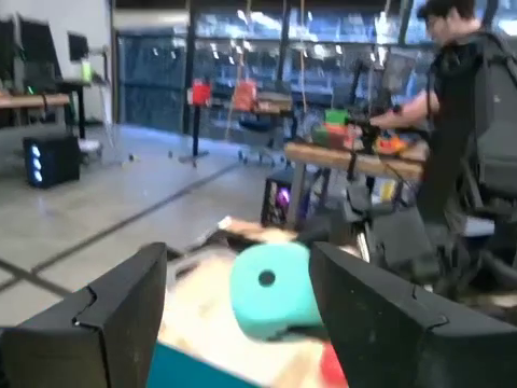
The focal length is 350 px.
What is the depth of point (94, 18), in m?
4.938
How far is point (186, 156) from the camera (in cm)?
495.6
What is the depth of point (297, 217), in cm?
201.4
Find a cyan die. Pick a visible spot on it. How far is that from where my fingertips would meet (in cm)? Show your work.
Where the fingertips would meet: at (244, 258), depth ≈ 11.0 cm
Cyan die: at (275, 286), depth ≈ 32.3 cm
Ahead = object depth - fingertip depth = 32.3 - 11.0 = 21.3 cm
Right of the fingertips ≈ 4.8 cm
Down from the fingertips ≈ 6.3 cm
Distance = sqrt(ahead^2 + right^2 + down^2) = sqrt(21.3^2 + 4.8^2 + 6.3^2) = 22.7 cm
